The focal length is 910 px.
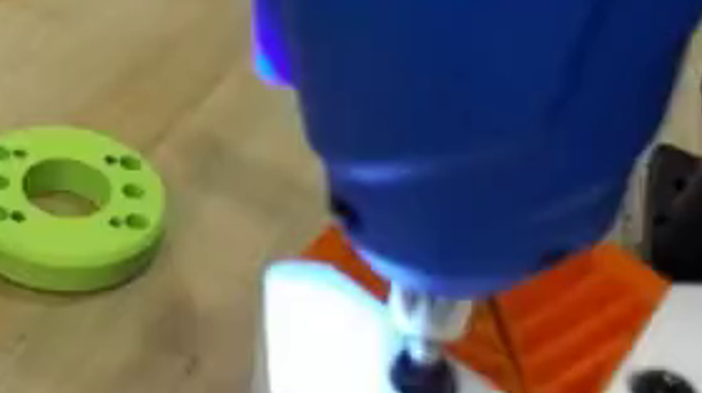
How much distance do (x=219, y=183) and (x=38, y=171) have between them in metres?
0.089

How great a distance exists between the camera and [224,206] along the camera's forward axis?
16.63 inches

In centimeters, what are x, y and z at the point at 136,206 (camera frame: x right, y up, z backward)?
(-8.9, -0.4, -37.4)

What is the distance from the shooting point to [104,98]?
454mm

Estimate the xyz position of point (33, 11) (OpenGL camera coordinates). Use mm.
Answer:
(-179, 105, -494)

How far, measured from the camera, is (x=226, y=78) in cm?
50.1

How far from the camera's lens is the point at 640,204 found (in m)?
0.520

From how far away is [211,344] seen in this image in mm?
360

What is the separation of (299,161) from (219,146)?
0.137 feet

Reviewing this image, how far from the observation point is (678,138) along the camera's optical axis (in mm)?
606

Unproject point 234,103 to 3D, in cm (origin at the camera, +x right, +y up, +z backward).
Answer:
(-6.3, 5.0, -48.5)

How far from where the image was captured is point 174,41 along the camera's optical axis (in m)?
0.513

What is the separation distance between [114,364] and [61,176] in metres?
0.094

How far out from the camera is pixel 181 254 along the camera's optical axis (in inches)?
15.36

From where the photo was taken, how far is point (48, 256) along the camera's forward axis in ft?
1.113
